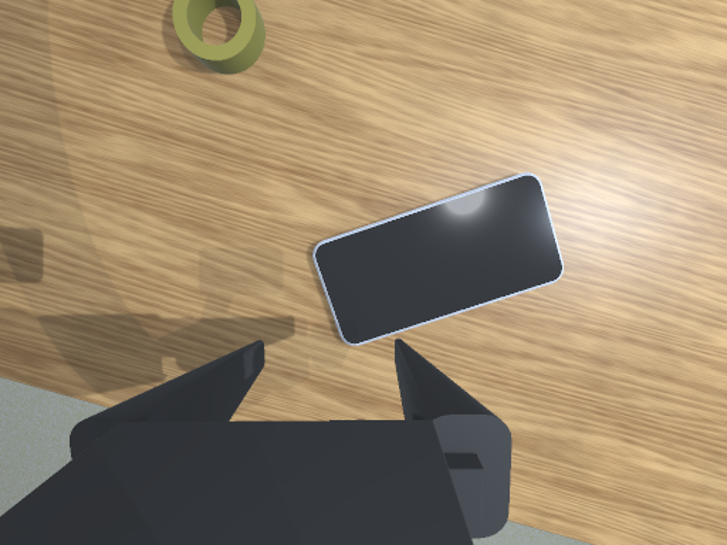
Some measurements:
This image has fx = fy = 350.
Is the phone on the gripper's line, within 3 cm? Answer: No
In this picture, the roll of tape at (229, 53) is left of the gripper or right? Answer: Left
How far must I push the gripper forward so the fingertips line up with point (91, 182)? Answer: About 8.1 cm
